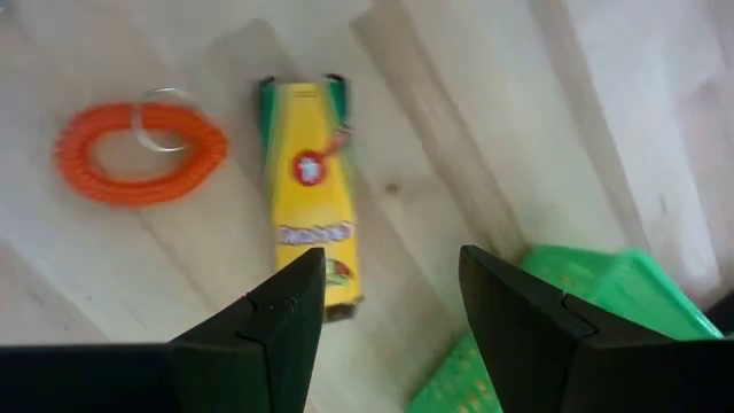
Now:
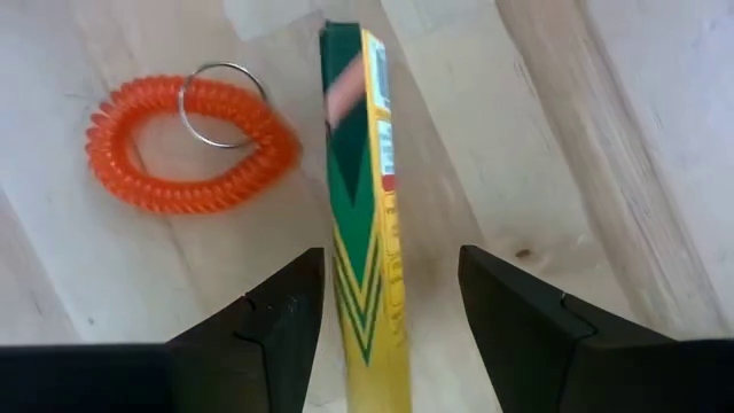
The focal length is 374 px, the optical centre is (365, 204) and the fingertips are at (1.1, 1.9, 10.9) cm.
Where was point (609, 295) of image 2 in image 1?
[449, 209]
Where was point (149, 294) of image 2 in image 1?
[131, 267]
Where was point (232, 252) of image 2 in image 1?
[192, 226]
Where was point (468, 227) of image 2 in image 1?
[356, 176]
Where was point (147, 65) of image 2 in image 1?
[96, 94]
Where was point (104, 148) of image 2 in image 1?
[74, 165]
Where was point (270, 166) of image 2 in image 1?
[212, 160]
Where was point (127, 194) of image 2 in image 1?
[102, 197]
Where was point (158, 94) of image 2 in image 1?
[114, 118]
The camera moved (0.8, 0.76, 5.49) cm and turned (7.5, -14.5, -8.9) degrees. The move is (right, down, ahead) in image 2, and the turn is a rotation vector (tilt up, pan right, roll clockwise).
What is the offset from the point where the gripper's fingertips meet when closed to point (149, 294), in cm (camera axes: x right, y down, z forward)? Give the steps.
Same point in image 1: (131, 267)
Lens distortion: small
With the camera's turn undone = (131, 267) rotated by (-7.5, 14.5, 8.9) degrees = (233, 281)
Shift in x = 233 - 149 = 84 px
Pixels from centre = 233 - 365 = -132 px
Depth = (focal length * move right - pixels from centre * move ahead) / shift = (374 * 0.8 - (-132) * 5.49) / 84 = (299.2 - (-724.68)) / 84 = 1023.88 / 84 = 12.2 cm
Right of the camera = (x - centre x) * depth / focal length = (149 - 365) * 12.2 / 374 = -7.0 cm
Down from the camera = (y - centre y) * depth / focal length = (294 - 204) * 12.2 / 374 = 2.9 cm
From the fingertips = (right, down, depth) - fingertips = (-7.0, 2.9, 12.2) - (1.1, 1.9, 10.9) = (-8.1, 1.0, 1.3) cm
Is that point where the fingertips would close? no
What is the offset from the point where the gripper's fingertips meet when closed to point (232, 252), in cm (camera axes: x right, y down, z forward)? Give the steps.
Same point in image 1: (192, 226)
Lens distortion: small
With the camera's turn undone = (192, 226) rotated by (-7.5, 14.5, 8.9) degrees = (291, 254)
Shift in x = 291 - 232 = 59 px
Pixels from centre = 291 - 365 = -74 px
Depth = (focal length * move right - pixels from centre * move ahead) / shift = (374 * 0.8 - (-74) * 5.49) / 59 = (299.2 - (-406.26)) / 59 = 705.46 / 59 = 12.0 cm
Right of the camera = (x - centre x) * depth / focal length = (232 - 365) * 12.0 / 374 = -4.3 cm
Down from the camera = (y - centre y) * depth / focal length = (252 - 204) * 12.0 / 374 = 1.5 cm
From the fingertips = (right, down, depth) - fingertips = (-4.3, 1.5, 12.0) - (1.1, 1.9, 10.9) = (-5.4, -0.4, 1.1) cm
Is that point where the fingertips would close? no
